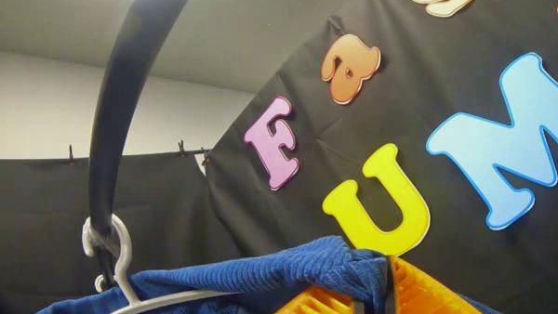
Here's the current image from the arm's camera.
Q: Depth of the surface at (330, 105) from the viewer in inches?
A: Approximately 34.1 inches.
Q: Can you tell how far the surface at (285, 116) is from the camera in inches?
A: Approximately 39.1 inches.
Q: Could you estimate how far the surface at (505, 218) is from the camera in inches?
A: Approximately 16.4 inches.
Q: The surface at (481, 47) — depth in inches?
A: Approximately 20.0 inches.
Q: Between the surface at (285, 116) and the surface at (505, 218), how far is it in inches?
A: Approximately 29.5 inches.
